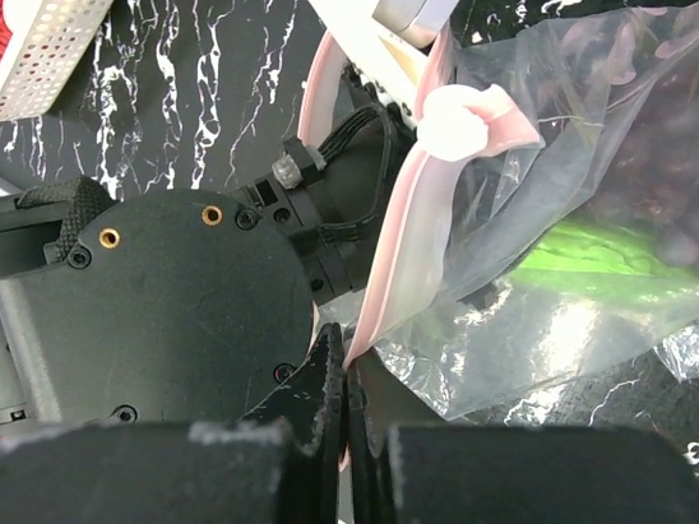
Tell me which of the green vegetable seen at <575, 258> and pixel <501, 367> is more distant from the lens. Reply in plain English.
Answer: Comparing the green vegetable seen at <575, 258> with pixel <501, 367>, the object at greater depth is pixel <501, 367>.
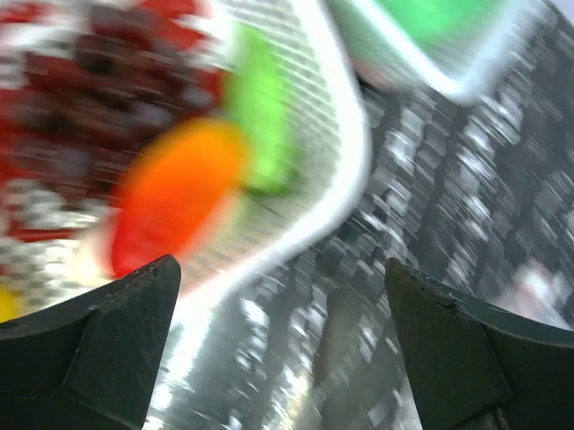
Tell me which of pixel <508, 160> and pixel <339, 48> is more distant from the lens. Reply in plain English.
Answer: Comparing pixel <508, 160> with pixel <339, 48>, the object at greater depth is pixel <508, 160>.
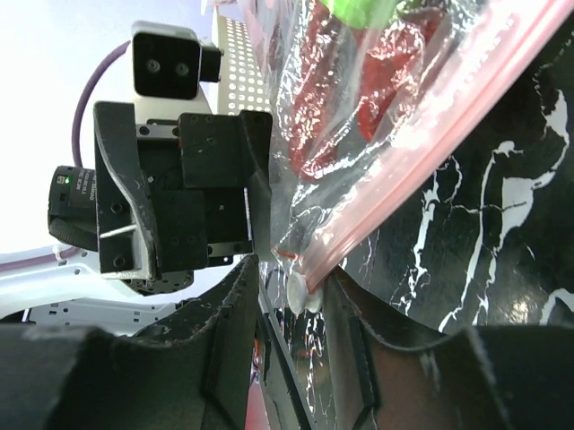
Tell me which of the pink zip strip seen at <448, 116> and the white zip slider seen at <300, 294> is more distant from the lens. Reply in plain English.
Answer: Comparing the pink zip strip seen at <448, 116> with the white zip slider seen at <300, 294>, the object at greater depth is the white zip slider.
